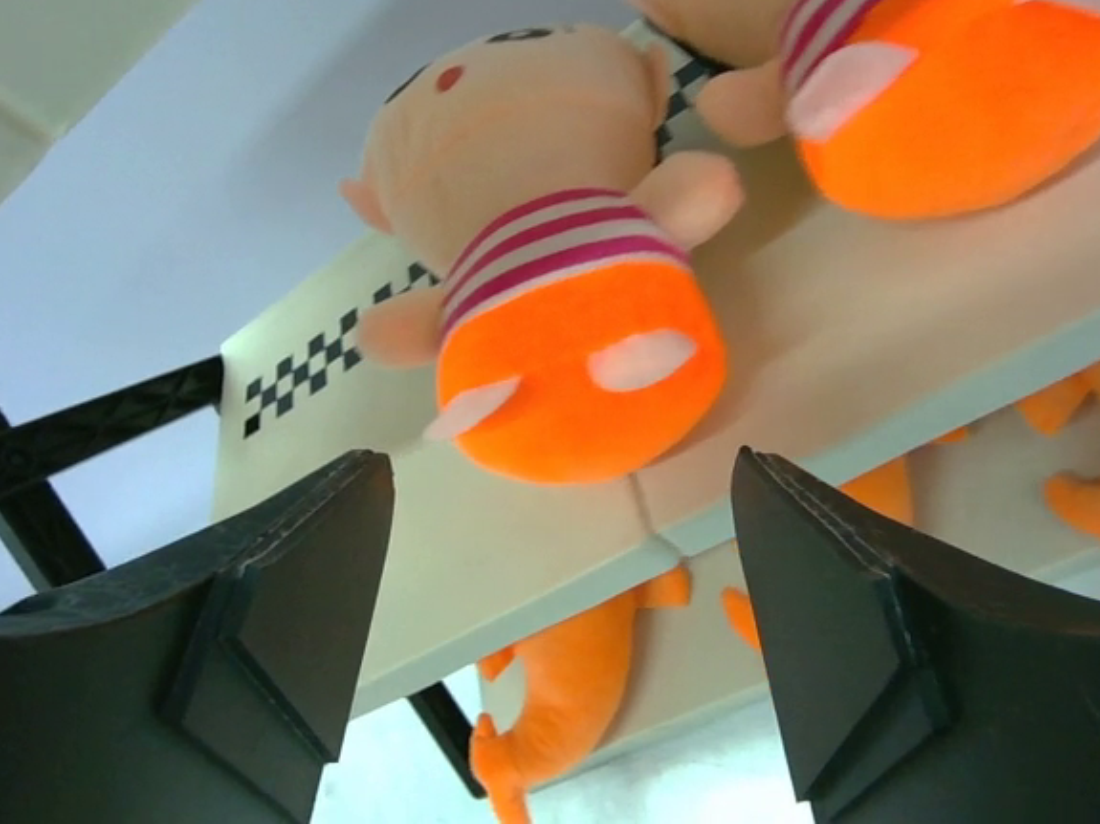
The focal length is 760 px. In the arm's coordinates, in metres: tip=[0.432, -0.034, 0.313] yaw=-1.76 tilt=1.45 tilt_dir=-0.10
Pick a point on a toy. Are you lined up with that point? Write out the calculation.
Toy: pixel (569, 327)
Where the gripper would land if it went straight down: (736, 561)
Offset right in the image ≈ -0.009 m
Offset up in the image ≈ 0.046 m
Image right, in the arm's axes = (cos(yaw), sin(yaw)) = (cos(-1.76), sin(-1.76)) = (-0.188, -0.982)
Image up, in the arm's axes = (-sin(yaw), cos(yaw)) = (0.982, -0.188)
Move = offset right × image right + offset up × image up = -0.009 × (-0.188, -0.982) + 0.046 × (0.982, -0.188) = (0.047, 0.000) m
New position = tip + move = (0.432, -0.034) + (0.047, 0.000) = (0.479, -0.034) m
Distance to move = √(0.047² + 0.000²) = 0.047 m
Lined up (within 0.02 m)? 0.047 ≥ 0.02, so no
